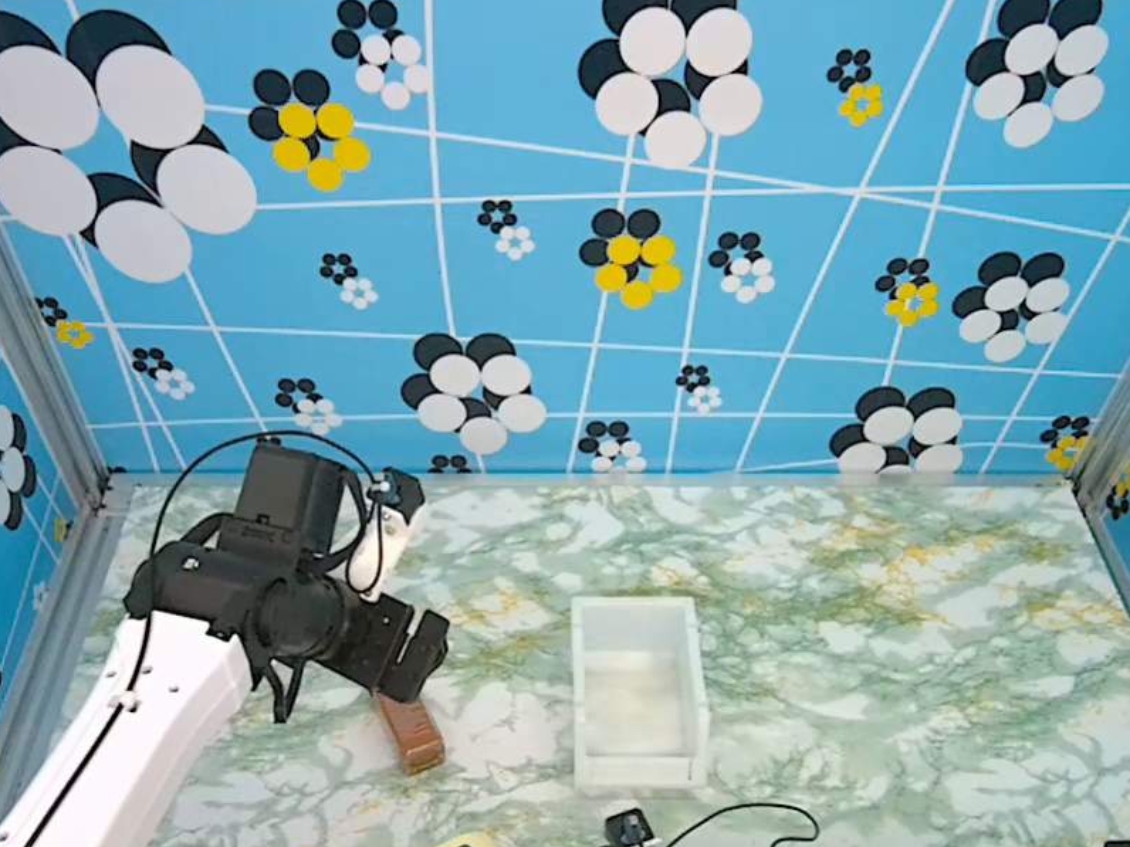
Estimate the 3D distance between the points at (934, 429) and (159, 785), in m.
0.996
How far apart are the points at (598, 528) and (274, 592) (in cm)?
65.8
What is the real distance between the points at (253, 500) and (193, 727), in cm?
15.5
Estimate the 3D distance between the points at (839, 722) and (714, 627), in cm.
15.8
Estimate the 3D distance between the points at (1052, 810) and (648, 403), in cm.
58.6
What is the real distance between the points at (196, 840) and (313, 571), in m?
0.397
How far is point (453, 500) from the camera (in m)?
1.213
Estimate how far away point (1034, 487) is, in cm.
123.1
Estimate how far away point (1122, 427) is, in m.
1.164
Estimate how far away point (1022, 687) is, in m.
1.041
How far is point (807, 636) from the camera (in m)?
1.086
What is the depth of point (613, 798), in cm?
97.3
